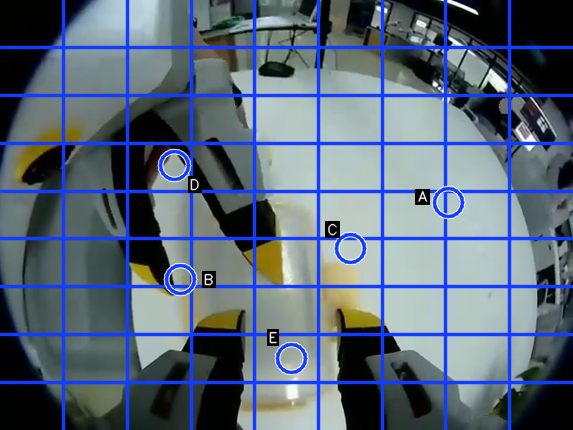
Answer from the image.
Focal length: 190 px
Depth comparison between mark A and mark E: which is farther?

Mark A

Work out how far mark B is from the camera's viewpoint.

198 mm

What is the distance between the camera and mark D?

266 mm

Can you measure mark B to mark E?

161 mm

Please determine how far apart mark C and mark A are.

243 mm

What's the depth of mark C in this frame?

225 mm

